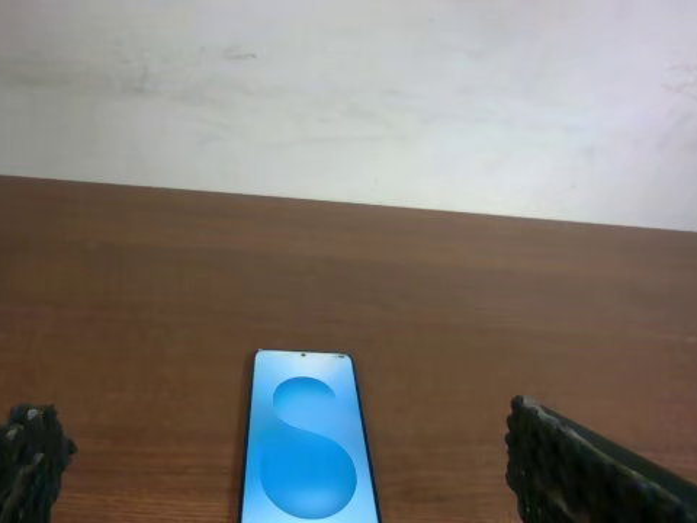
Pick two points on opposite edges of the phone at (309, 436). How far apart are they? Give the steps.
Physical span ≈ 7.3 cm
Endpoints: (247, 436), (365, 436)
Span in pixels = 365 - 247 = 118 px
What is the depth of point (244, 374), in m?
0.337
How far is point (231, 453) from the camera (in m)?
0.279
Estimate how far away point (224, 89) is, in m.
0.558
